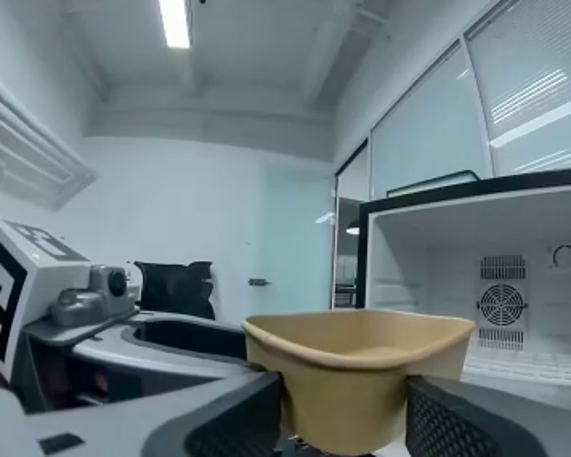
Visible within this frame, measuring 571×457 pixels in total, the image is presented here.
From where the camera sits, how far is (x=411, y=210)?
33.2cm

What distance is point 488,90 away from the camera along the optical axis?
0.773 metres

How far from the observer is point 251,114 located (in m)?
2.944

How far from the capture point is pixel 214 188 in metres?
2.657

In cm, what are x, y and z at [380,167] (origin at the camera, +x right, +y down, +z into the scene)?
(70.3, -48.1, 173.4)

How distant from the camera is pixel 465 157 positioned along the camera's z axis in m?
0.895

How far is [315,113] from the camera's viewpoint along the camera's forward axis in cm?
309.7

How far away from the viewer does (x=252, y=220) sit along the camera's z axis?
8.621 ft

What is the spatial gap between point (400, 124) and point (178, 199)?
7.212ft

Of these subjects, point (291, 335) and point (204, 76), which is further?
point (204, 76)

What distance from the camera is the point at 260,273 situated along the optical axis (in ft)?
8.214

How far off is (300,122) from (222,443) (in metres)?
3.290

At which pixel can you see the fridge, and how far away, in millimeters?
(555, 292), 249 millimeters

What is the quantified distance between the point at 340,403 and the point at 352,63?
10.366ft

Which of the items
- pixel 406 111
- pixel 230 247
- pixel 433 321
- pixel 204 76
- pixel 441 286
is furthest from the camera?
pixel 204 76

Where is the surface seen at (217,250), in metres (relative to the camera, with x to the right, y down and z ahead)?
(-0.694, 0.218, 2.499)

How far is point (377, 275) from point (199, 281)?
2.975 ft

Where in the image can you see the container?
(355, 359)

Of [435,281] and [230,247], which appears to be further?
[230,247]
